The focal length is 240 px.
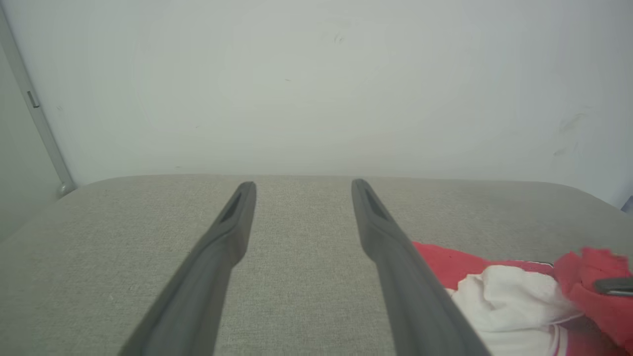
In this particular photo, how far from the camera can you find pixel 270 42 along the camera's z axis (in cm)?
51.0

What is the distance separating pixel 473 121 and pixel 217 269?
75.1 cm

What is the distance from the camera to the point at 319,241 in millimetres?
311

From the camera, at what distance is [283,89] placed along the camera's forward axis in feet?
1.824

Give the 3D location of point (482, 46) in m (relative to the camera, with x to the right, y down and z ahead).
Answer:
(0.395, -0.293, 0.556)

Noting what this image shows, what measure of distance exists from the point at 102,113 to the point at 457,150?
91.1 cm

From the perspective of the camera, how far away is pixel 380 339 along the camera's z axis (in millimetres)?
213

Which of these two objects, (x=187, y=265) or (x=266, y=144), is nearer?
(x=187, y=265)

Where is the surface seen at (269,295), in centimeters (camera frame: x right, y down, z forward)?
(-4.6, 12.5, 24.0)

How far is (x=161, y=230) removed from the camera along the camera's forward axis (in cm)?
30.9

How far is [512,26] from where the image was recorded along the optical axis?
1.777 ft

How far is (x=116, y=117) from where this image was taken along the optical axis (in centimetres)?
55.1

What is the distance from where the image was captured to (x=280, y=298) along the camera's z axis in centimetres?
23.8

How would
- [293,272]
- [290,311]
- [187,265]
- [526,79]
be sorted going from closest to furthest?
[187,265] → [290,311] → [293,272] → [526,79]

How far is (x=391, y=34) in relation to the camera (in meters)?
0.525

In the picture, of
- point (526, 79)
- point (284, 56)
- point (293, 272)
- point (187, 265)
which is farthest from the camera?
point (526, 79)

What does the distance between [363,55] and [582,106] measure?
678 millimetres

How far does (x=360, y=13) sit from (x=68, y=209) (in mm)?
626

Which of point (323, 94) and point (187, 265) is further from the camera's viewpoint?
point (323, 94)

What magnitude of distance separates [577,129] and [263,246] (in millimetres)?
968

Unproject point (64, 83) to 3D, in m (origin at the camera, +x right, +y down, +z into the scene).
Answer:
(-0.552, -0.191, 0.503)

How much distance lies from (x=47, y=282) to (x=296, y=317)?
26.2cm

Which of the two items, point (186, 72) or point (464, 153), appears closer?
point (186, 72)
